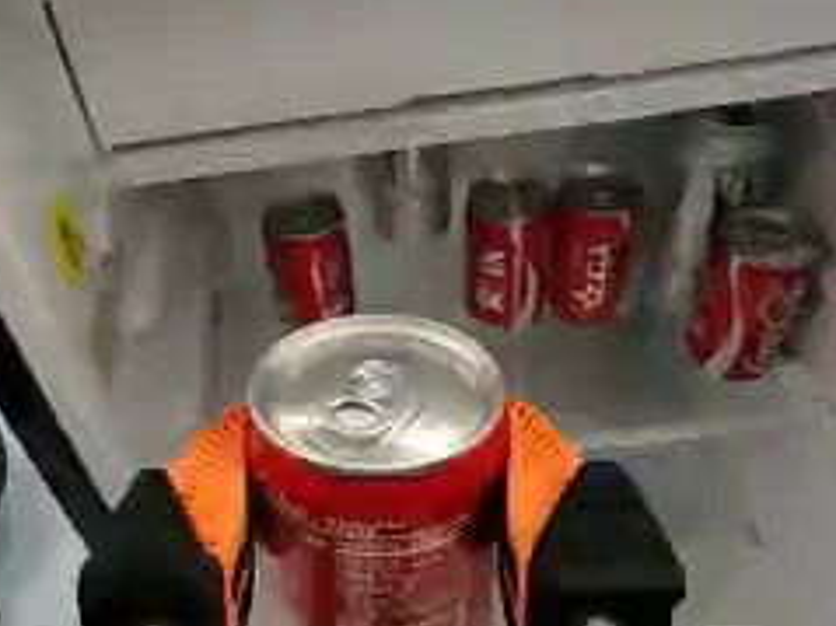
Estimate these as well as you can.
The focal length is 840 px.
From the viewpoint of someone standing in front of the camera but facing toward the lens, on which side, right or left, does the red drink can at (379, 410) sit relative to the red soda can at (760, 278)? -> right
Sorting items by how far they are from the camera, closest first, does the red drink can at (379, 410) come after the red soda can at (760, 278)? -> no
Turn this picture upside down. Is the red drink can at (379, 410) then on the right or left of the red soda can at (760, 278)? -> right
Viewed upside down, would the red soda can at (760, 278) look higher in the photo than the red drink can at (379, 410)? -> no
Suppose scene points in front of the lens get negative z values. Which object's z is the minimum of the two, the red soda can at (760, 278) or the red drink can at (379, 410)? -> the red soda can
